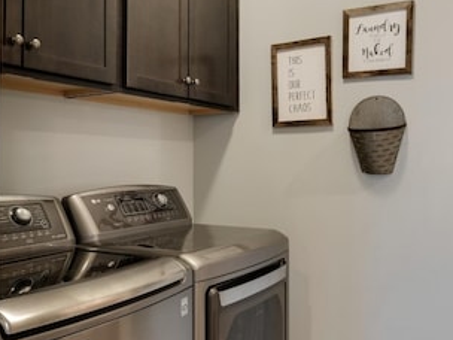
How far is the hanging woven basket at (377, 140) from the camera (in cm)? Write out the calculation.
Edge pixels: (377, 95), (377, 175)
Real span ≈ 34.1 cm
Span in the image = 175 - 95 = 80 px
Focal length ≈ 470 px
Distance from the camera = focal length * real span / span in the image = 470 * 34.1 / 80 = 200.3 cm
